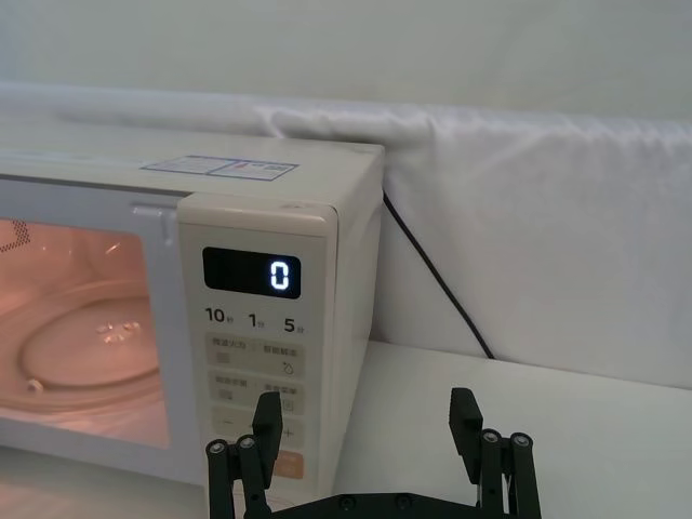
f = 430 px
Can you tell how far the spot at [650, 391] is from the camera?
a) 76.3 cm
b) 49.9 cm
b
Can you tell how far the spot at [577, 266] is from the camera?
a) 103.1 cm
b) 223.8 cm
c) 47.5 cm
c
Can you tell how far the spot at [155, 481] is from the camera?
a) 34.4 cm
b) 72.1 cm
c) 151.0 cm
a
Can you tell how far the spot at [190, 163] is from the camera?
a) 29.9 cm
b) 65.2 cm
a
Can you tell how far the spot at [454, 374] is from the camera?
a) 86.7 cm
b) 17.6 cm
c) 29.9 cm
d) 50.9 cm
d
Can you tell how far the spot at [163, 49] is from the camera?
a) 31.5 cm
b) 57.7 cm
b
